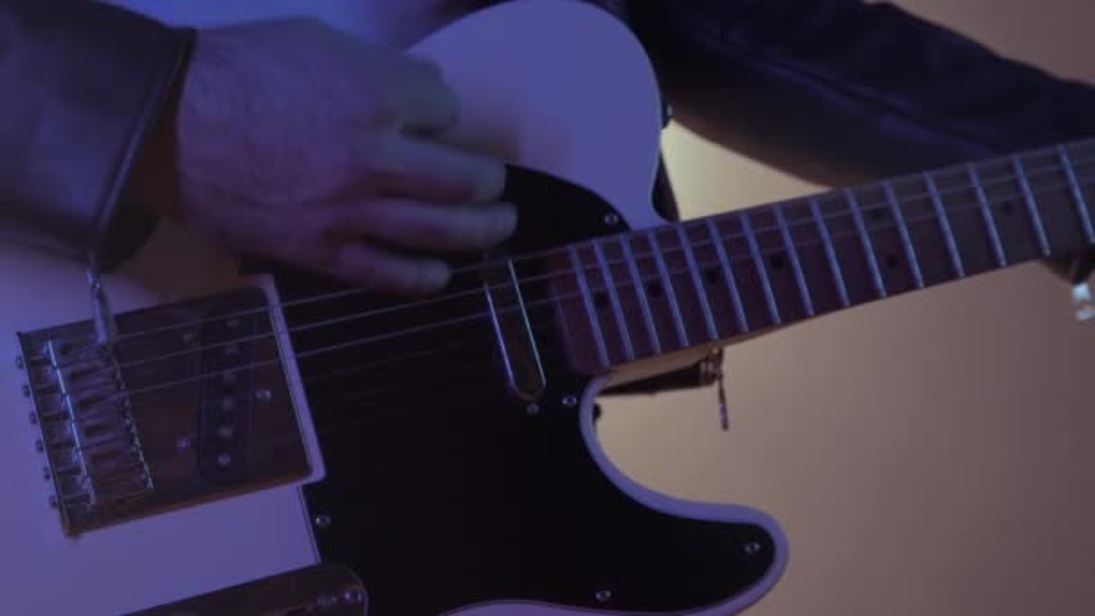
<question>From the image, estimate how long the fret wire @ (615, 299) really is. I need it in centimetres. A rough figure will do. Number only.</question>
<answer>5</answer>
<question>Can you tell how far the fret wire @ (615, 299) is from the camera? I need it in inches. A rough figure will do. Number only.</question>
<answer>29</answer>
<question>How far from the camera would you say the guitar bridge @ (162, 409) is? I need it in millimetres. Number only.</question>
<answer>687</answer>
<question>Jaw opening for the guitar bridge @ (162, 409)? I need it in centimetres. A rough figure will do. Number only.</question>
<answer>8</answer>
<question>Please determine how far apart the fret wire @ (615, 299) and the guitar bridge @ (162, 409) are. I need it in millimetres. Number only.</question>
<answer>191</answer>
